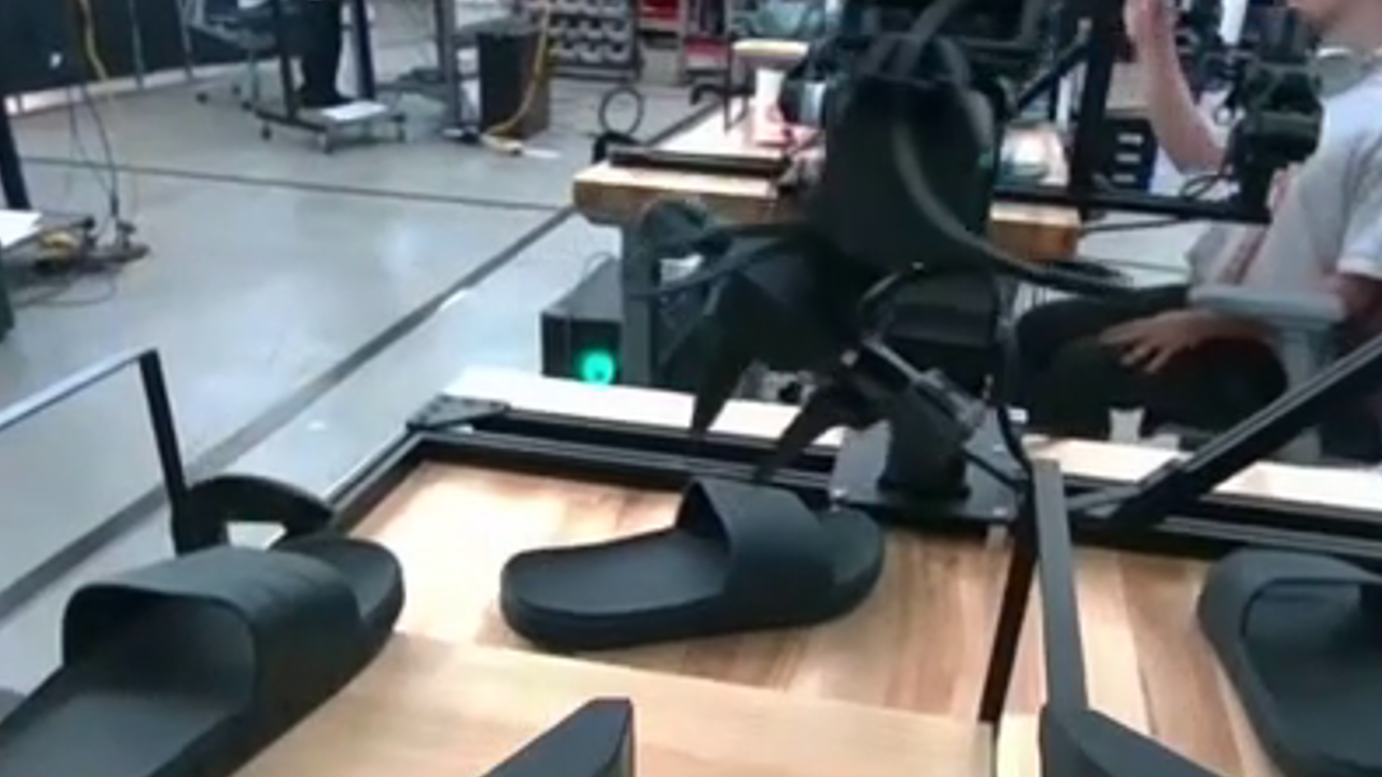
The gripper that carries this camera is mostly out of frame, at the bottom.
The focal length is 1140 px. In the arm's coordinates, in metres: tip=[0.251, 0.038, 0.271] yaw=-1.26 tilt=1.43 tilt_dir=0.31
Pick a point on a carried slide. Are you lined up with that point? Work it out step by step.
Carried slide: pixel (218, 642)
Going straight down, the gripper lands: below the picture
Offset right in the picture: about -0.227 m
Offset up in the picture: about 0.311 m
Picture right, in the arm's axes = (cos(yaw), sin(yaw)) = (cos(-1.26), sin(-1.26)) = (0.306, -0.952)
Picture up, in the arm's axes = (-sin(yaw), cos(yaw)) = (0.952, 0.306)
Move = offset right * picture right + offset up * picture up = -0.227 * (0.306, -0.952) + 0.311 * (0.952, 0.306) = (0.227, 0.311) m
Target = tip + move = (0.251, 0.038) + (0.227, 0.311) = (0.478, 0.349) m
Length of the move = sqrt(0.227^2 + 0.311^2) = 0.385 m
Lined up (within 0.02 m)? 0.385 >= 0.02, so no
